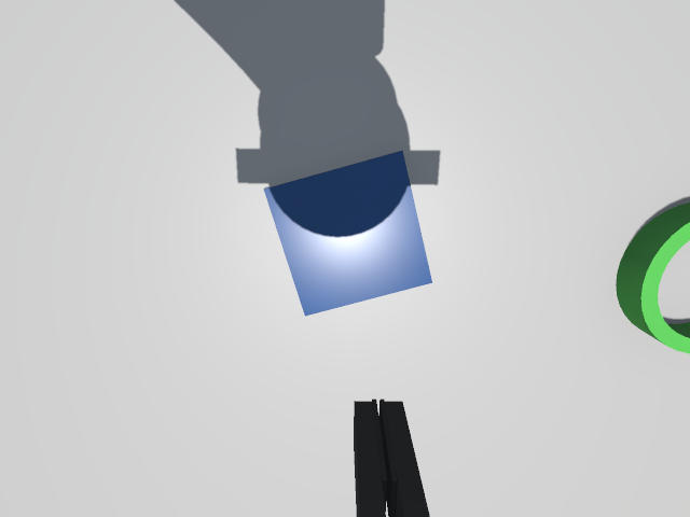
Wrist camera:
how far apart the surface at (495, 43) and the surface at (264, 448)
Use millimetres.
Just about 312 mm.
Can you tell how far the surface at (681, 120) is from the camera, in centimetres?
About 25.1 cm.
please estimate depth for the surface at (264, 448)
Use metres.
About 0.310 m.
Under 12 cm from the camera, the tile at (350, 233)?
No
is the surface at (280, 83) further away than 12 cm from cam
Yes
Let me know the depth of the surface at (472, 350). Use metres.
It's about 0.291 m away.
